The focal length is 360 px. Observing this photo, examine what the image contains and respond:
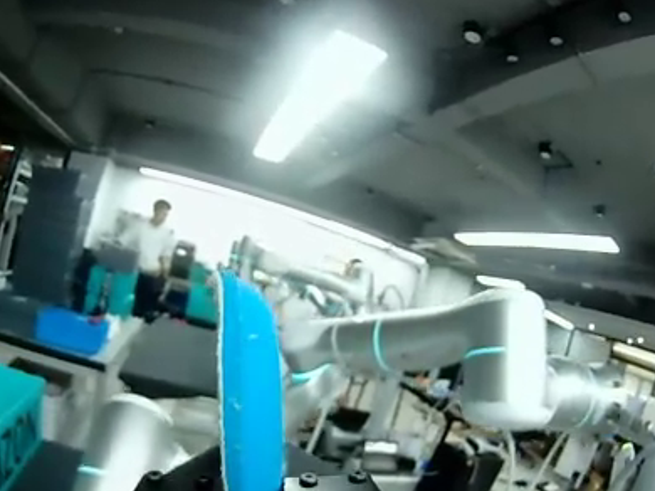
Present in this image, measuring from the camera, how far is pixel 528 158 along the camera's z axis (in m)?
3.059

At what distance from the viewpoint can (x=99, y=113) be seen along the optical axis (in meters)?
3.880

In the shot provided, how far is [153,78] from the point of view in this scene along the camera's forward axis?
321.2 cm

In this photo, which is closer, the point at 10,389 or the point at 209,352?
the point at 10,389

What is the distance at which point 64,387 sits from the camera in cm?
119.3

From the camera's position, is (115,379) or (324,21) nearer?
(115,379)

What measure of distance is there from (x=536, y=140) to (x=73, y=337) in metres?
3.617

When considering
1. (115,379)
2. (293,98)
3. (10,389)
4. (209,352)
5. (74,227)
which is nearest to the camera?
(10,389)

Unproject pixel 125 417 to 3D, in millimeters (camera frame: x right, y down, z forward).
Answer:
(-229, 193, 324)

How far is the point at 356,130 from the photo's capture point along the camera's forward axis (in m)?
3.415

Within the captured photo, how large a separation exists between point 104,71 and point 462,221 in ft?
15.956

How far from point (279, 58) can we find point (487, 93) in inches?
58.79

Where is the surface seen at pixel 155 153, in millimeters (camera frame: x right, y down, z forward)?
(-2238, -1335, 4324)

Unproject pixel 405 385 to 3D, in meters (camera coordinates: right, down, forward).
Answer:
(0.597, 0.978, 2.397)

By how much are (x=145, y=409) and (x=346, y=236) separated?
15.842ft

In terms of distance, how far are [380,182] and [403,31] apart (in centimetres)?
277.3

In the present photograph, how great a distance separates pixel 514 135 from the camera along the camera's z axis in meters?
2.806

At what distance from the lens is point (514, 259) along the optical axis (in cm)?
531.0

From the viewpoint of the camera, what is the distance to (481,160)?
9.737ft

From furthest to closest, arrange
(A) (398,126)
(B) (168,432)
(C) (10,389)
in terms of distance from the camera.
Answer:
(A) (398,126)
(C) (10,389)
(B) (168,432)

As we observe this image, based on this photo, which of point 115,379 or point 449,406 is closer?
point 115,379

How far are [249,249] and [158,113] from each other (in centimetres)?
360.5

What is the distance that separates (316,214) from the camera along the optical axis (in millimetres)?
4954
